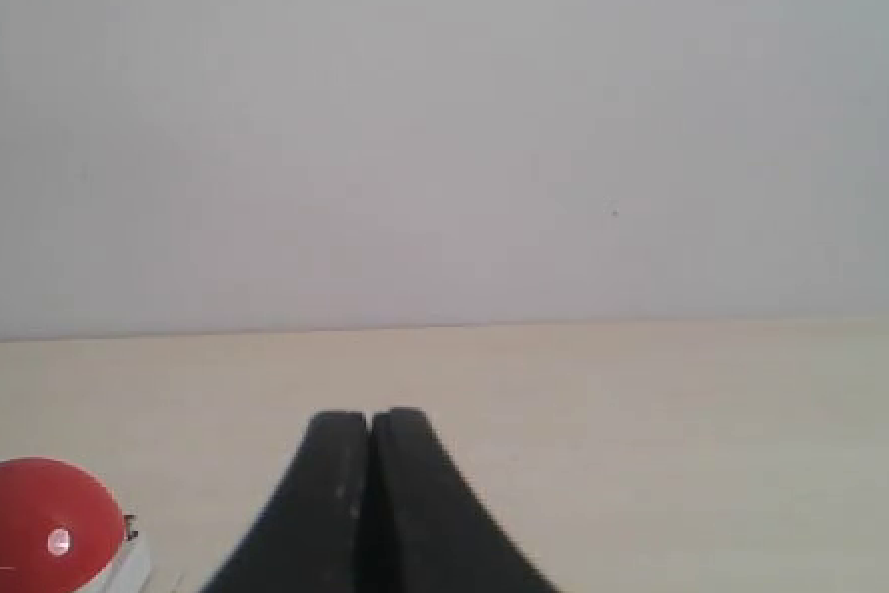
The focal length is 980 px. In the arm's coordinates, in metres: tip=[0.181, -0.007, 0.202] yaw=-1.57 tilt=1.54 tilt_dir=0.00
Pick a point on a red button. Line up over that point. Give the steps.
Red button: at (15, 557)
Where the gripper would land: below the picture
Error right in the picture ≈ -0.150 m
Error up in the picture ≈ 0.217 m
Picture right, in the arm's axes = (cos(yaw), sin(yaw)) = (cos(-1.57), sin(-1.57)) = (0.001, -1.000)
Picture up, in the arm's axes = (-sin(yaw), cos(yaw)) = (1.000, 0.001)
Move = error right · picture right + error up · picture up = -0.150 · (0.001, -1.000) + 0.217 · (1.000, 0.001) = (0.217, 0.150) m
New position = tip + move = (0.181, -0.007) + (0.217, 0.150) = (0.398, 0.143) m
Length of the move = √(0.217² + 0.150²) = 0.264 m
Lined up already (within 0.02 m)? 0.264 ≥ 0.02, so no
